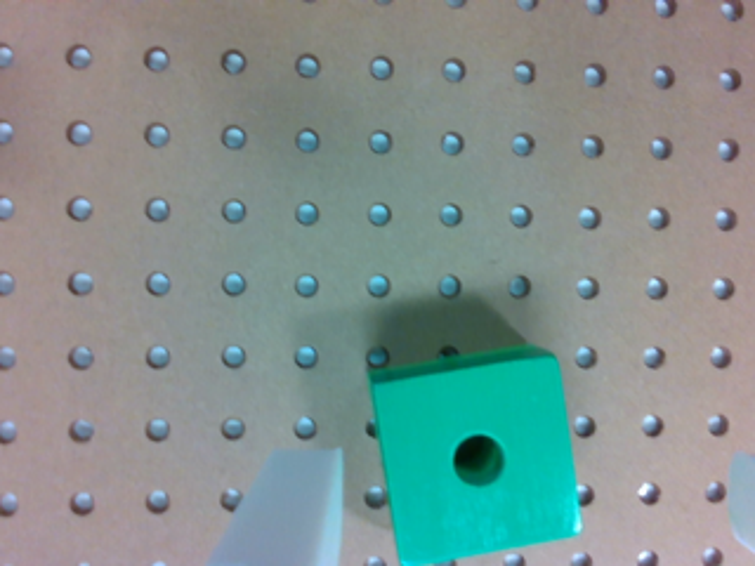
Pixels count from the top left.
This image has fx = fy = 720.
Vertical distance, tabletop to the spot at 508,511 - 3 cm
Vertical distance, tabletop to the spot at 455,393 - 3 cm
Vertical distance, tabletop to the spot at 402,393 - 3 cm
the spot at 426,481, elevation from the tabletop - 3 cm
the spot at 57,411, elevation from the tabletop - 0 cm
